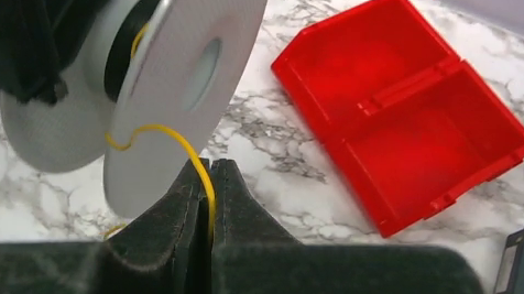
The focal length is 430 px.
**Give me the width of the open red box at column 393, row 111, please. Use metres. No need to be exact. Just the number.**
0.19

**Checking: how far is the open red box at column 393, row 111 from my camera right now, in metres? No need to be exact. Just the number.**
0.48

